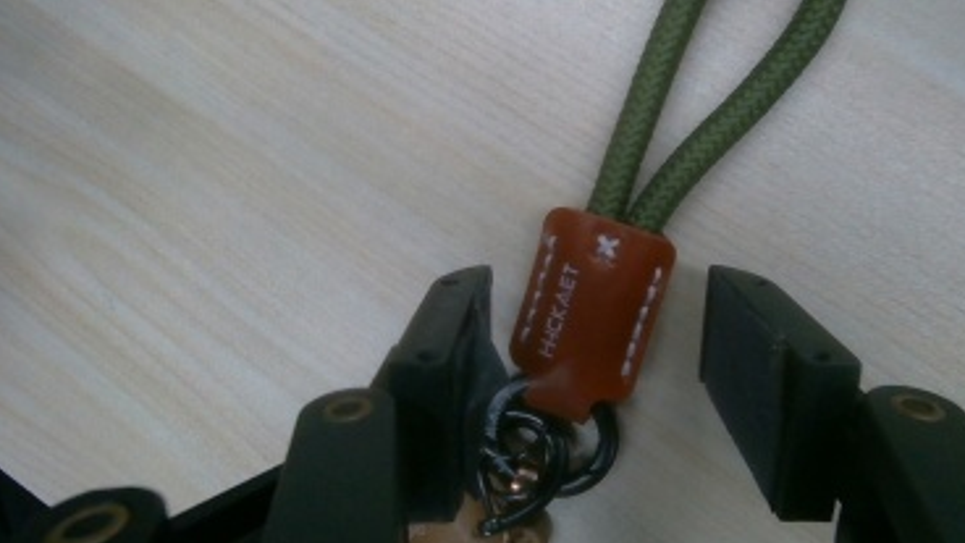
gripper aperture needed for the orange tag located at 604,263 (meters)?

My estimate is 0.025 meters.

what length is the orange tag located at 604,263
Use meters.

I'd say 0.038 meters.

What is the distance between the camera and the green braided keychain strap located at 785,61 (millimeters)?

Estimated at 103 millimeters.

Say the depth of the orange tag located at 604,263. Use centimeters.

Maybe 10.5 centimeters.

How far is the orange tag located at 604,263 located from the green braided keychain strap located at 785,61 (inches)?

About 1.9 inches apart.

